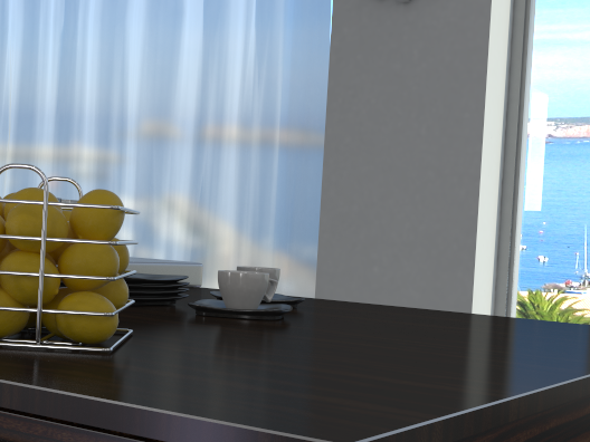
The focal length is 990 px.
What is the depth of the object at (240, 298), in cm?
149.8
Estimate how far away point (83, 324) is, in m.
0.946
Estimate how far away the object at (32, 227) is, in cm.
97.4
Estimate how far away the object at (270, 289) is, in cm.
177.0
